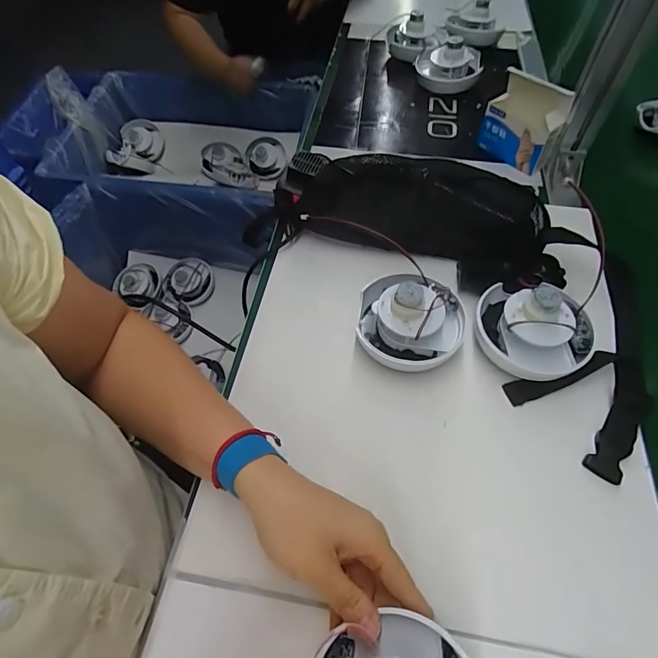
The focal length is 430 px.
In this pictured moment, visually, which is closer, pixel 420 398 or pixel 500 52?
pixel 420 398

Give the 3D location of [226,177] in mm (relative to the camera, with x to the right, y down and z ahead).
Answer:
(-248, -365, 1048)

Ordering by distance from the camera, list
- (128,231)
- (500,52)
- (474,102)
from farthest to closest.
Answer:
(128,231), (500,52), (474,102)

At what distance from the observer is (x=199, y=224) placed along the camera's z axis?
877mm

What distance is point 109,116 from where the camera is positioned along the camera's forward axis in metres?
1.12

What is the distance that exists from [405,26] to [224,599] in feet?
2.94

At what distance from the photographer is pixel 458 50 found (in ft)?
2.35

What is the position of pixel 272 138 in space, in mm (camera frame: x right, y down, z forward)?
(-149, -499, 1138)

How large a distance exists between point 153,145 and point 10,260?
3.501ft

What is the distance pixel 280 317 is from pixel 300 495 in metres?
0.29

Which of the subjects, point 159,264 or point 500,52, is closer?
point 500,52

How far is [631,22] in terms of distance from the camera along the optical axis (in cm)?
45.1

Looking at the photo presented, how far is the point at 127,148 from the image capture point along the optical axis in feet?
3.58

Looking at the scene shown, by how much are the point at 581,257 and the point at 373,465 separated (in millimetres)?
310

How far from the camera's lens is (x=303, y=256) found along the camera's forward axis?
53.3 cm

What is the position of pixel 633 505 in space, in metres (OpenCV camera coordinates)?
(0.250, 0.145, 0.357)

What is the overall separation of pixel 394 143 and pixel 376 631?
614 mm

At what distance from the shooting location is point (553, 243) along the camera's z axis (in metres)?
0.47

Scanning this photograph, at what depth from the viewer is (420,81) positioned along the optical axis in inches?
29.35

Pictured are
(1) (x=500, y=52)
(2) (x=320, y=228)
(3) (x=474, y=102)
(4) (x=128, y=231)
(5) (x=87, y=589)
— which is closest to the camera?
(5) (x=87, y=589)

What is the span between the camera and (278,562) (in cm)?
28.2

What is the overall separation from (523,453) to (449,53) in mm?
646

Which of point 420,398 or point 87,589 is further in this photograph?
point 420,398
